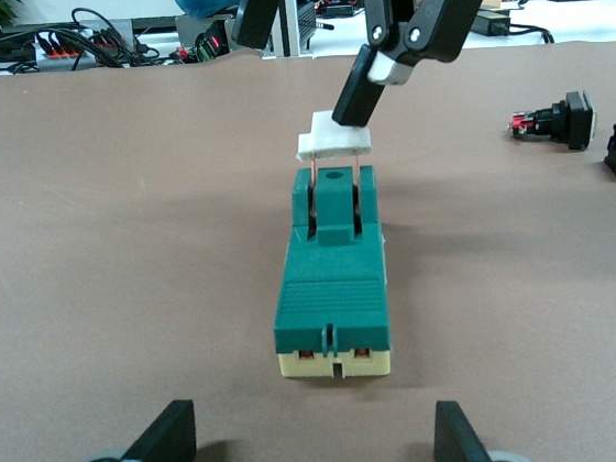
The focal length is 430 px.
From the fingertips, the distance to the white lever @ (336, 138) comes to 15 centimetres.
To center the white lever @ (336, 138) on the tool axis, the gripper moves 1 centimetre to the right and 12 centimetres up.
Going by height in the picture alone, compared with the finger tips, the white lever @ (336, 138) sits higher.
